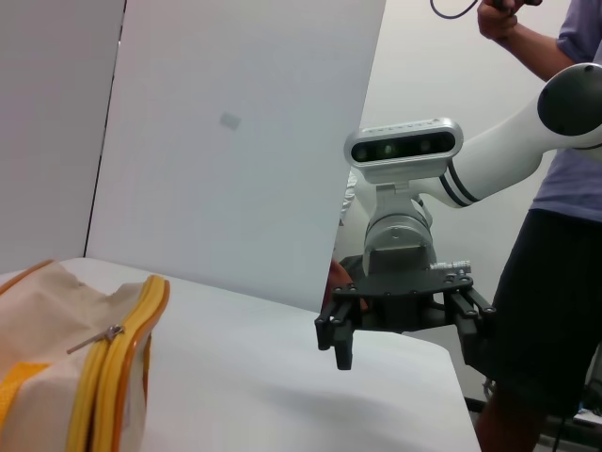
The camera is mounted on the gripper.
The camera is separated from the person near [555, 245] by 92 cm.
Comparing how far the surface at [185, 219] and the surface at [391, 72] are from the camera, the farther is the surface at [391, 72].
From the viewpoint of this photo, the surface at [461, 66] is 177 cm away.
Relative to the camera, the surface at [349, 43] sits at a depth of 87 cm.
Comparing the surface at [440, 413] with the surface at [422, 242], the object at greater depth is the surface at [440, 413].
